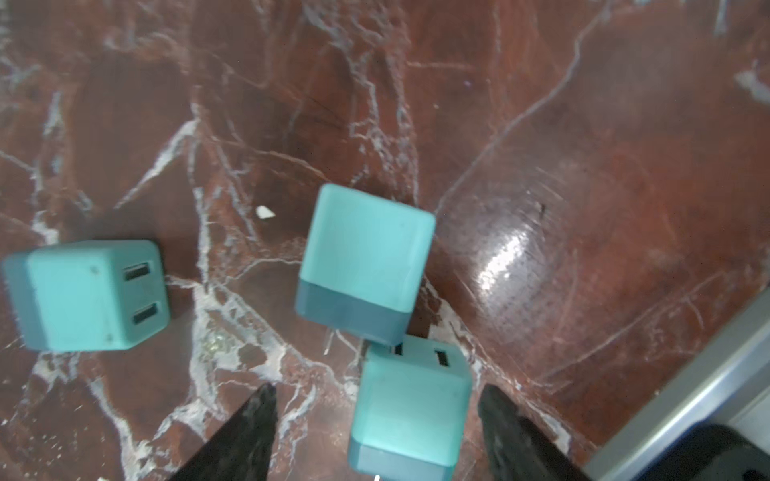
Euclidean distance to the teal plug at pixel column 410, row 408 from fingertips	2 centimetres
